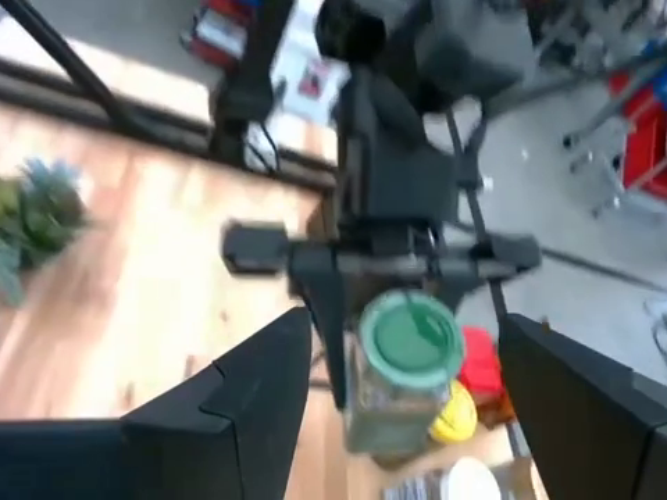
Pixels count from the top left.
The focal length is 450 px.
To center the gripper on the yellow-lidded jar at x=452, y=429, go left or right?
right
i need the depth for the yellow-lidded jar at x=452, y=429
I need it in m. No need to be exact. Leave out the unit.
0.34
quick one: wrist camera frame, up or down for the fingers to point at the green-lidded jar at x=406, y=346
down
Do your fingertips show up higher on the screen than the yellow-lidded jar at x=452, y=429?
yes
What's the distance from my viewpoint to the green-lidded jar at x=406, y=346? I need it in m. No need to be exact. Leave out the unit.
0.18
